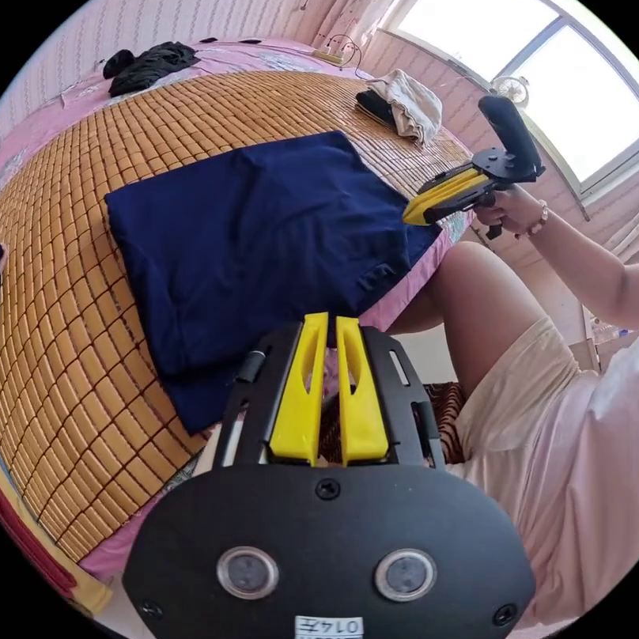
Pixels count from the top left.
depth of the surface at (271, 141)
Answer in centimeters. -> Estimated at 31.1cm.
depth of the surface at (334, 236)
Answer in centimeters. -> Estimated at 28.3cm.
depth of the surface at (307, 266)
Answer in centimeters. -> Estimated at 25.4cm.
